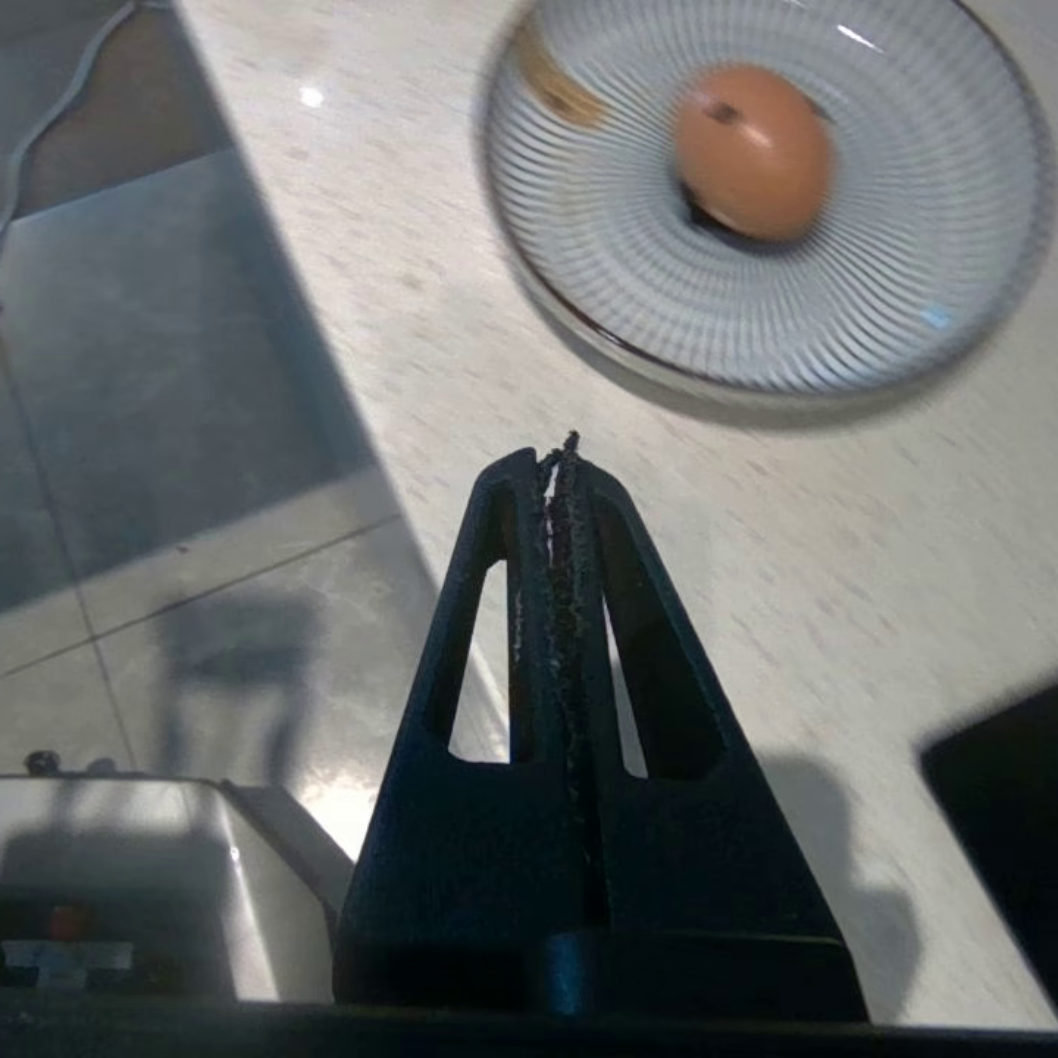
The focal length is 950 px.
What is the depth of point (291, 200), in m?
0.318
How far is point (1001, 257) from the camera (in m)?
0.300
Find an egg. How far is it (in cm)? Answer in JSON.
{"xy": [753, 152], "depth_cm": 29.6}
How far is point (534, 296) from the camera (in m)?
0.307
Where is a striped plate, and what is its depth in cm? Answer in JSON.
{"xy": [919, 281], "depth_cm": 29.8}
